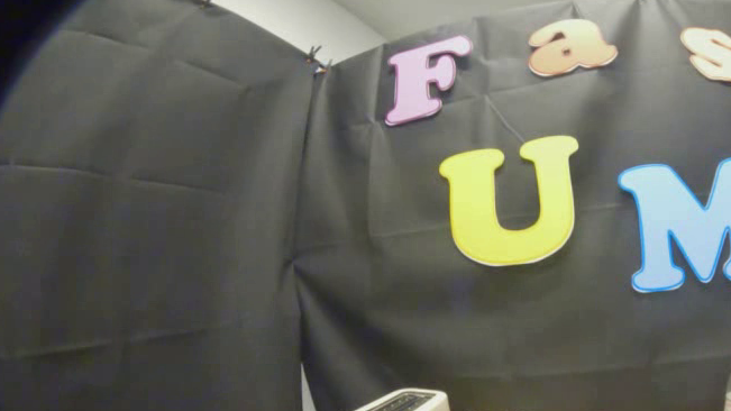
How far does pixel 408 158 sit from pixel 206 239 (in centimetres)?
63.8

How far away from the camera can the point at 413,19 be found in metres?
2.361

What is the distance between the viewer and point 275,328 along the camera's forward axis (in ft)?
3.332

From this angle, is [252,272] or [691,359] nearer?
[691,359]

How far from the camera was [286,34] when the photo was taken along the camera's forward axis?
1.784 meters

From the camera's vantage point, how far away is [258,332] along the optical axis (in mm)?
975

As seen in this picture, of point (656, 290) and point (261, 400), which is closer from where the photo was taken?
point (656, 290)

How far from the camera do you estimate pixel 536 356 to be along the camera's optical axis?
0.668 meters

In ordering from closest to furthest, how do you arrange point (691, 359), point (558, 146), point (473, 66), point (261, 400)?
1. point (691, 359)
2. point (558, 146)
3. point (261, 400)
4. point (473, 66)

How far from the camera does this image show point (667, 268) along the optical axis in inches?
21.23

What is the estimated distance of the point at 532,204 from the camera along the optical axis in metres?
0.771

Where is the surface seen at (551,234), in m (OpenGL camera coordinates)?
(0.411, -0.064, -0.718)

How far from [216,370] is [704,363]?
48.01 inches

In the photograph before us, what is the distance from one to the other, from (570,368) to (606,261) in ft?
0.961

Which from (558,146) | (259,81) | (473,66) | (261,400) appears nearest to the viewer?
(558,146)

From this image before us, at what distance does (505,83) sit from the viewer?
2.989 ft

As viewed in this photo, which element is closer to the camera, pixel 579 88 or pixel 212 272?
pixel 579 88

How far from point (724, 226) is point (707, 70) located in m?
0.493

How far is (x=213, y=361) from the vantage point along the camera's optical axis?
859 millimetres

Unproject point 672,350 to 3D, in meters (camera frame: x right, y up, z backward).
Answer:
(0.617, -0.328, -0.478)

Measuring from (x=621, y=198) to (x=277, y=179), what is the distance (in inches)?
40.82

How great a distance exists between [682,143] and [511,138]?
0.427 m

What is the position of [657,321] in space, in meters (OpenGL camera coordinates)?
(0.592, -0.259, -0.521)
